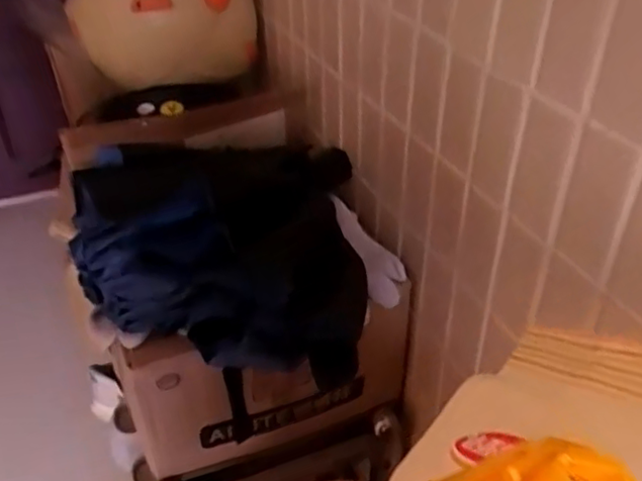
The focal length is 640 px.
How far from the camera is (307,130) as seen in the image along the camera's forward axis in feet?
2.63

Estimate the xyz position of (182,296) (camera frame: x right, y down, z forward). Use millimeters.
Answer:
(-118, 48, 544)

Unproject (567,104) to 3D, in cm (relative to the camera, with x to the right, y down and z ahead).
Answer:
(15.5, -8.6, 40.3)

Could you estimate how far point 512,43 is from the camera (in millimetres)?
439

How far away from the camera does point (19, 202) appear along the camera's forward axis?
2.38 meters

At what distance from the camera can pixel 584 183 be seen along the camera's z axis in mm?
407

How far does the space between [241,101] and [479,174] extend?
1.084 feet

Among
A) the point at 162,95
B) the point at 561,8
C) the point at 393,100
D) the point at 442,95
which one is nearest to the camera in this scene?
the point at 561,8

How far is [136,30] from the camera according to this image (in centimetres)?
86.1

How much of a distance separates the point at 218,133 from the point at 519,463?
0.64m

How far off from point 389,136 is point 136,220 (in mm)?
254

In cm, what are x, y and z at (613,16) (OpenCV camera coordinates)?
(16.2, -12.4, 35.6)

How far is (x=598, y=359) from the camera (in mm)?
311

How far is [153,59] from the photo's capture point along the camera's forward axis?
94.8 centimetres

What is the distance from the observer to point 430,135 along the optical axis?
0.56m

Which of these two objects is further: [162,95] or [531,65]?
[162,95]

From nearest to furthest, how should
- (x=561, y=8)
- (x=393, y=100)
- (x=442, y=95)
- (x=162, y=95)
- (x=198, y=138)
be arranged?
(x=561, y=8) < (x=442, y=95) < (x=393, y=100) < (x=198, y=138) < (x=162, y=95)

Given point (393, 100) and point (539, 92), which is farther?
point (393, 100)

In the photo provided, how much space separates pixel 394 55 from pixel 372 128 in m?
0.09

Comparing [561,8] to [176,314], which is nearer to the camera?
[561,8]

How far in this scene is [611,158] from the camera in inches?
15.06

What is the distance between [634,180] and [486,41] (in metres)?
0.15

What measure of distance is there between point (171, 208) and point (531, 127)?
1.017 ft
